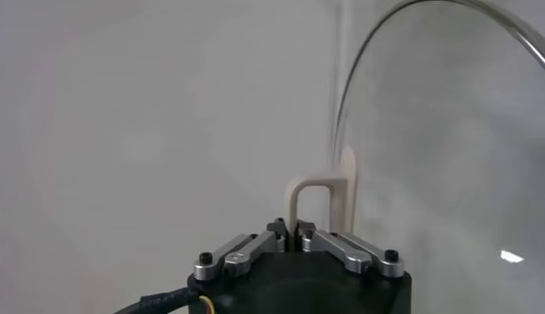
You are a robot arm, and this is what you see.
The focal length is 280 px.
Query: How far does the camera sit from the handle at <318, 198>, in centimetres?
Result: Around 57.9 cm
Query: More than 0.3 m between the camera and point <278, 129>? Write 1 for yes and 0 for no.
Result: 1
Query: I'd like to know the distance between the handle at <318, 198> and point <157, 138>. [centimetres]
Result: Around 34.0 cm
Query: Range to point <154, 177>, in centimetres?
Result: Around 55.0 cm
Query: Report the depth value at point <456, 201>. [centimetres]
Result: Around 19.9 cm
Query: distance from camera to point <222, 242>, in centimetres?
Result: Around 58.8 cm
